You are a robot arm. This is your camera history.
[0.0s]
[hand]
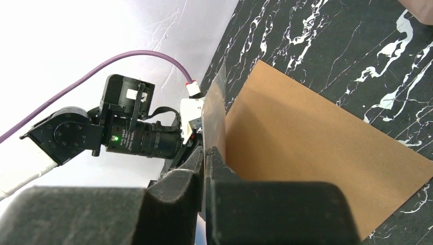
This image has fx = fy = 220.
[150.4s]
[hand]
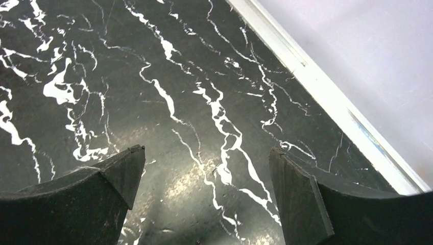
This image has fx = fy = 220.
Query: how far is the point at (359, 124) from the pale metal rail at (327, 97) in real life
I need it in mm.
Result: 50
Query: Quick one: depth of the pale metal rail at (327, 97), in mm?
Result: 270
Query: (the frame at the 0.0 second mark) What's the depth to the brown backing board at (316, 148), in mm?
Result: 286
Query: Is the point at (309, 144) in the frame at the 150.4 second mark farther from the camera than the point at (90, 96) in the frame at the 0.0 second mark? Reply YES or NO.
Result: NO.
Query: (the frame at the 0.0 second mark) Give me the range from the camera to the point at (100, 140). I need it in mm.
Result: 308
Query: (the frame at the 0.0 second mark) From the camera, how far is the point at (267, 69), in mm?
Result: 399
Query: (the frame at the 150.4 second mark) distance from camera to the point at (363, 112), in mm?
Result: 287
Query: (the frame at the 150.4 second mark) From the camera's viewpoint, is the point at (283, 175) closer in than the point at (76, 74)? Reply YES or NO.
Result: YES.
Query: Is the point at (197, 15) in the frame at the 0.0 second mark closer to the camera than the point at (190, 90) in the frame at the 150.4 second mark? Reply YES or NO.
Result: NO.
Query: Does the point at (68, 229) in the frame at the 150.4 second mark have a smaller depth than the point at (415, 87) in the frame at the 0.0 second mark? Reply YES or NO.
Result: YES.
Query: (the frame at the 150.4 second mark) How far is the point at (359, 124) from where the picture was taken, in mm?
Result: 266
